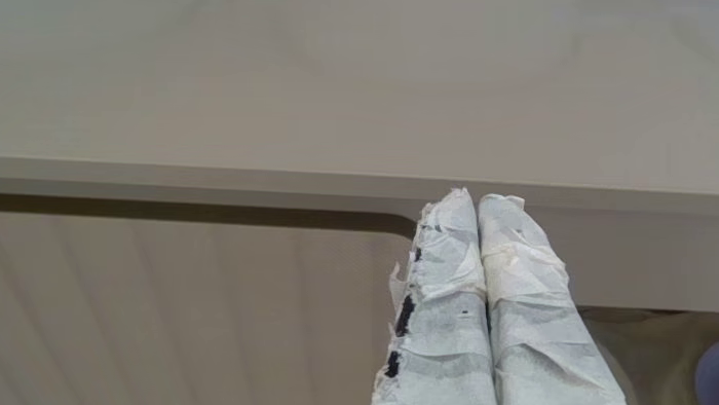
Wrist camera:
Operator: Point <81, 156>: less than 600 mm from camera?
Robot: Yes
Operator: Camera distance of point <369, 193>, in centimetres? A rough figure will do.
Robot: About 36 cm
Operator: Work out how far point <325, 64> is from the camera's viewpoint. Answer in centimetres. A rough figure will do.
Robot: About 44 cm
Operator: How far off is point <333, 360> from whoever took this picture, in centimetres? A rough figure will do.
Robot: About 45 cm
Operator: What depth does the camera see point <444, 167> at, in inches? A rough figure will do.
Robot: About 14 in
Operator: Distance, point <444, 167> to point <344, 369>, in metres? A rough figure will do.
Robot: About 0.17 m
